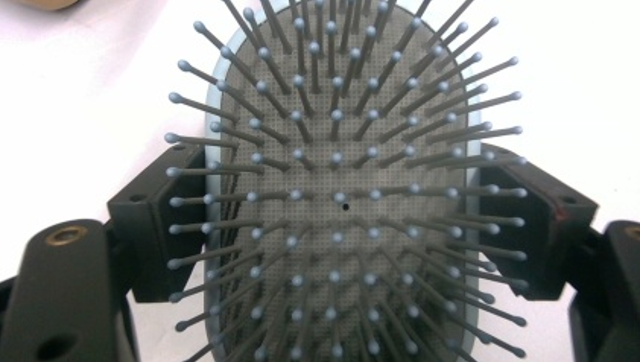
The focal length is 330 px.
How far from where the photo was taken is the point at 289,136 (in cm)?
9.0

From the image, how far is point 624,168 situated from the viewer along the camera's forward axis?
0.151 metres

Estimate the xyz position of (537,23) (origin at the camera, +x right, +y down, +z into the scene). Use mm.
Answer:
(104, -75, 156)

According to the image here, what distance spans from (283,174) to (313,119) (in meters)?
0.017

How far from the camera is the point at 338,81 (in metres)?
0.087

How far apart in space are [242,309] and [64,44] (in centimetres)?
15.2

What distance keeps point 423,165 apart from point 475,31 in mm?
101

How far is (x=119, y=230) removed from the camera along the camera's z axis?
7.0 centimetres

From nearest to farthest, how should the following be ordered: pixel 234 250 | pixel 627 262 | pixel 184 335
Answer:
pixel 627 262, pixel 234 250, pixel 184 335

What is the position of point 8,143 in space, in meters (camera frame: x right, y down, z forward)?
(-0.140, -0.017, 0.148)

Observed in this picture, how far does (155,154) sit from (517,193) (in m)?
0.140

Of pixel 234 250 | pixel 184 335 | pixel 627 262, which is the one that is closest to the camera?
pixel 627 262

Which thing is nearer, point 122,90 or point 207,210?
point 207,210

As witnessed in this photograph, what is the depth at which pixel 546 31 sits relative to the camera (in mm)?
156

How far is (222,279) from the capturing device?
0.085m

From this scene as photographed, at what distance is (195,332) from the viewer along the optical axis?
0.140 m

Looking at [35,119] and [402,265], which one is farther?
[35,119]

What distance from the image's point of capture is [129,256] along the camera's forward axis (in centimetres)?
7.1

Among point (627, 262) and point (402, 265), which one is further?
point (402, 265)

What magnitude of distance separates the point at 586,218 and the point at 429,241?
0.114 feet

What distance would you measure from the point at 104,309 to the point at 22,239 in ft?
0.444

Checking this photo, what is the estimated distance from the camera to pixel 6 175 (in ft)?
0.482

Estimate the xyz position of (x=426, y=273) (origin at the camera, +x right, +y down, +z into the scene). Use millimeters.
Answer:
(29, 25, 90)
